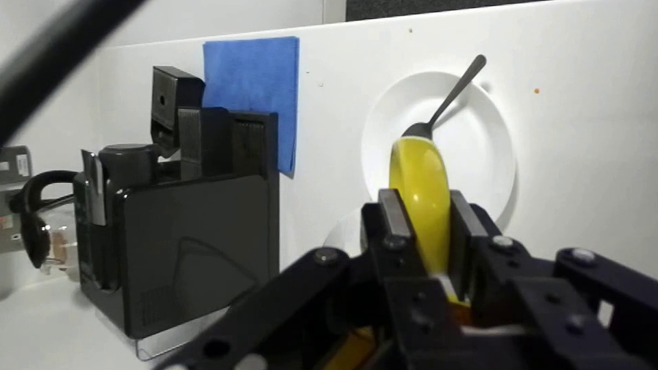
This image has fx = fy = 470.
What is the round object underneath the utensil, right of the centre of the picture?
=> A white plate
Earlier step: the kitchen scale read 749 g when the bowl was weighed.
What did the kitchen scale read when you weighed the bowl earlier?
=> The kitchen scale read 749 g.
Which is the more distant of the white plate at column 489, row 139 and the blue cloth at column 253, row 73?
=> the blue cloth
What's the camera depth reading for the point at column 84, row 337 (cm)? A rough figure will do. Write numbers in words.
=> ninety-three centimetres
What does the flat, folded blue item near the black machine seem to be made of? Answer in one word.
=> Fabric
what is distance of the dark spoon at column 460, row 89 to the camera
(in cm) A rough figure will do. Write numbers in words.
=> forty-six centimetres
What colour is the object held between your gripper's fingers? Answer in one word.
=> Yellow
